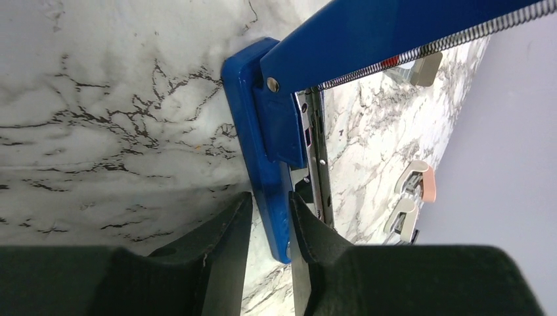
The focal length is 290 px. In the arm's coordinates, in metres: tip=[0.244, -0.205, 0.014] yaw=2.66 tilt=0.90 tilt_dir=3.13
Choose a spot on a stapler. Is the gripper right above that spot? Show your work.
Stapler: at (362, 36)
Where the gripper would land: (266, 197)
Gap right in the image ≈ -0.013 m, after correcting for the viewing angle (in raw pixels, the point is right of the landing spot)
Gap up in the image ≈ 0.081 m
Image right, in the arm's axes = (cos(yaw), sin(yaw)) = (cos(2.66), sin(2.66)) = (-0.886, 0.463)
Image up, in the arm's axes = (-sin(yaw), cos(yaw)) = (-0.463, -0.886)
Move = gap right × image right + gap up × image up = -0.013 × (-0.886, 0.463) + 0.081 × (-0.463, -0.886) = (-0.026, -0.078) m
New position = tip + move = (0.244, -0.205) + (-0.026, -0.078) = (0.218, -0.283) m
Length of the move = √((-0.026)² + (-0.078)²) = 0.082 m
Lined up (within 0.02 m)? 0.082 ≥ 0.02, so no
